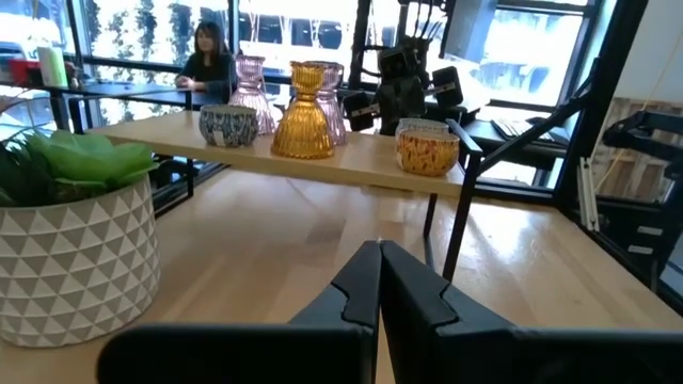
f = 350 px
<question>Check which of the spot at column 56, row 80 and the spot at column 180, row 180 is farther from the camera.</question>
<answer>the spot at column 56, row 80</answer>
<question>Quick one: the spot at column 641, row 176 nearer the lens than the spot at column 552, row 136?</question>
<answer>no</answer>
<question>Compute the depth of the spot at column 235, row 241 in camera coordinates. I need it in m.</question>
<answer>about 0.461 m</answer>
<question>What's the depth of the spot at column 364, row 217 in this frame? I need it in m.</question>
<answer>about 0.580 m</answer>
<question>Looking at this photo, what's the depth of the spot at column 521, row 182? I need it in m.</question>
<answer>about 0.810 m</answer>
